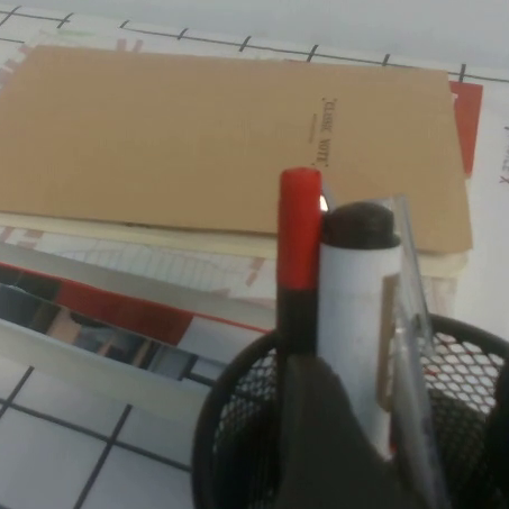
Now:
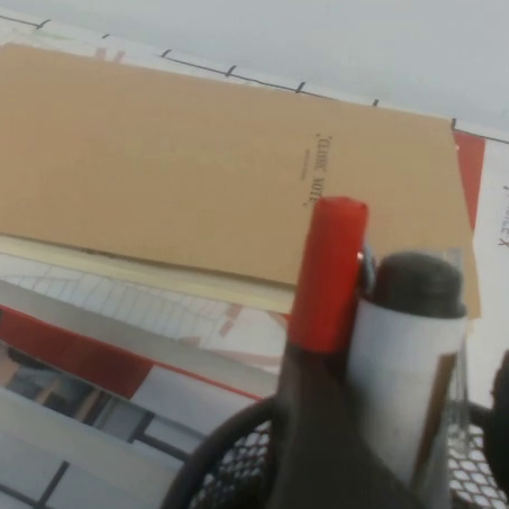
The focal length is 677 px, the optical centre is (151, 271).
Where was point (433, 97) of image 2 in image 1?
[440, 46]
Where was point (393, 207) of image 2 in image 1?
[394, 158]
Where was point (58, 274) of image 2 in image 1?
[106, 247]
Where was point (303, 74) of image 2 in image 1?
[316, 36]
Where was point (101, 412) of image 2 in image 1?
[153, 358]
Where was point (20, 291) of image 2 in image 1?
[76, 264]
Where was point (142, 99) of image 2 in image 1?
[163, 84]
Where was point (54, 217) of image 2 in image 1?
[97, 198]
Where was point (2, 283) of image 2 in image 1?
[60, 259]
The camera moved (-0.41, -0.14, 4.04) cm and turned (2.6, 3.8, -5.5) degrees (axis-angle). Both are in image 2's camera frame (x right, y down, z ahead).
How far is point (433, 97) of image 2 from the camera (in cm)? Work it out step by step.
Match in image 1: (440, 46)
Lens distortion: small
Without the rotation = (440, 46) rotated by (-2.6, -3.8, 5.5) degrees = (403, 110)
Parallax in x = 403 - 433 = -30 px
Pixels from centre = 403 - 151 = 252 px
Depth = (focal length × move right - pixels from centre × move ahead) / parallax = (677 × (-0.41) - 252 × 4.04) / (-30) = (-277.57 - 1018.08) / (-30) = -1295.65 / (-30) = 43.2 cm
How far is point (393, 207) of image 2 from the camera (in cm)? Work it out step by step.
Match in image 1: (394, 158)
Lens distortion: small
Without the rotation = (394, 158) rotated by (-2.6, -3.8, 5.5) degrees = (351, 212)
Parallax in x = 351 - 393 = -42 px
Pixels from centre = 351 - 151 = 200 px
Depth = (focal length × move right - pixels from centre × move ahead) / parallax = (677 × (-0.41) - 200 × 4.04) / (-42) = (-277.57 - 808) / (-42) = -1085.57 / (-42) = 25.8 cm
